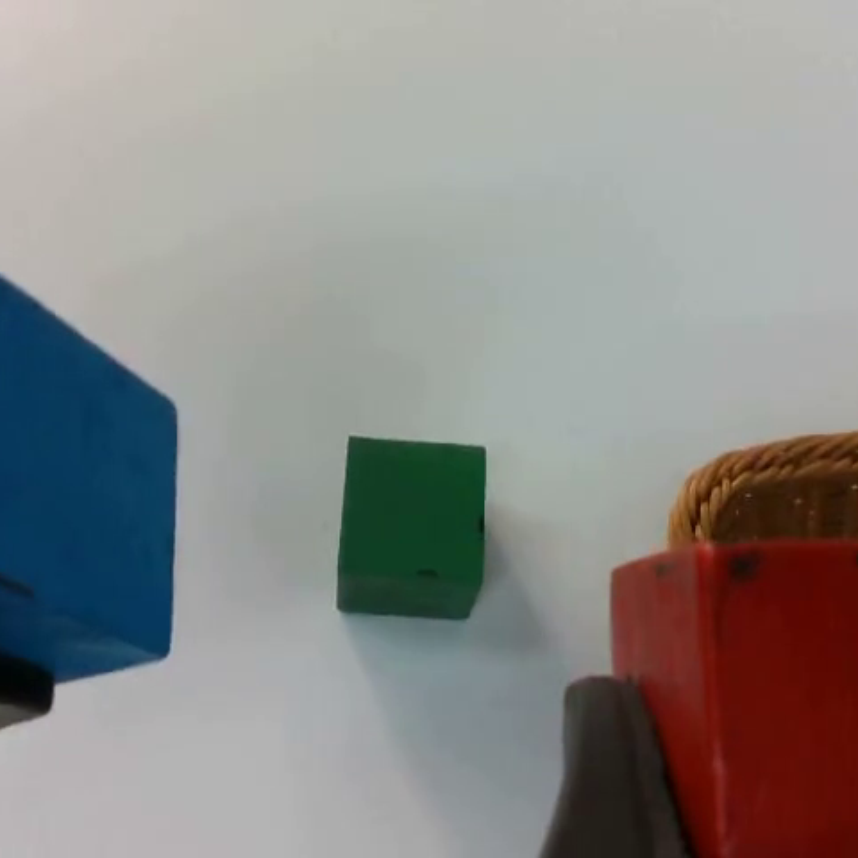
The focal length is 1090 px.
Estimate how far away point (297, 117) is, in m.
0.494
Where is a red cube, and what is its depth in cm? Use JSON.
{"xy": [832, 689], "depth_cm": 8.4}
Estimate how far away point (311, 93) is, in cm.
50.1
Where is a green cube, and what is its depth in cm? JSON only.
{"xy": [412, 528], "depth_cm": 36.2}
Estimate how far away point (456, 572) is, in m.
0.358
